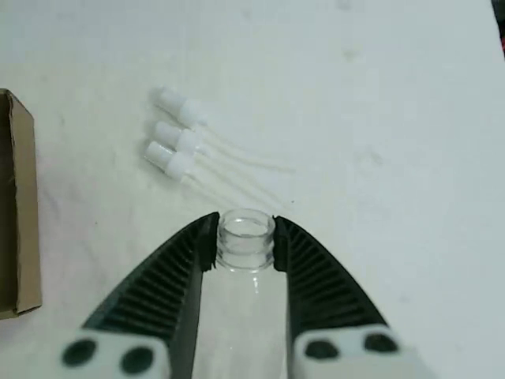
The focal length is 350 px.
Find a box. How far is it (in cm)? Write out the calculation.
Pixel: (23, 212)
Edges: (21, 103), (21, 314)
Size in the image = 314 - 103 = 211 px
Real size ≈ 15.8 cm
Distance = focal length · real size / size in the image = 350 · 15.8 / 211 = 26.2 cm
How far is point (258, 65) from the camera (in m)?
0.366
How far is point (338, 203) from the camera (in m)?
0.351
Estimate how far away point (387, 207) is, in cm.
36.2
